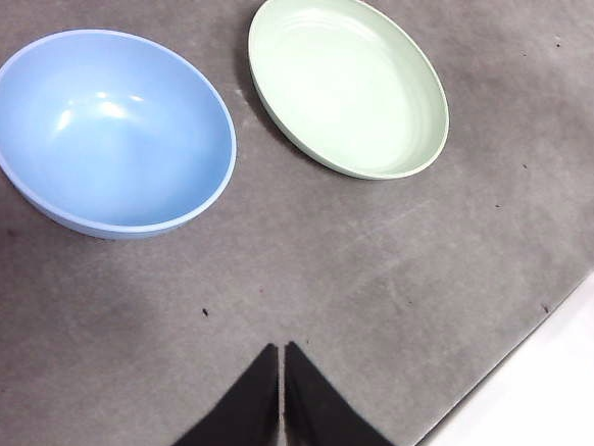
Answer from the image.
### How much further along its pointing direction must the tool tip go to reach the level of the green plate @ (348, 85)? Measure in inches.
14.0 in.

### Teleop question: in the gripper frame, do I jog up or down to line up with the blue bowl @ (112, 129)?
Up.

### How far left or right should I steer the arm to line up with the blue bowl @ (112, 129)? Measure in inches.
4.6 in to the left.

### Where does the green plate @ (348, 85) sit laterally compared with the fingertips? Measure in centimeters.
6.1 cm to the right.

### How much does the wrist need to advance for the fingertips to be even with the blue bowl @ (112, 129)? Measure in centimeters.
21.8 cm.

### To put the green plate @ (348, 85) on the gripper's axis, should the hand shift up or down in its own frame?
Up.

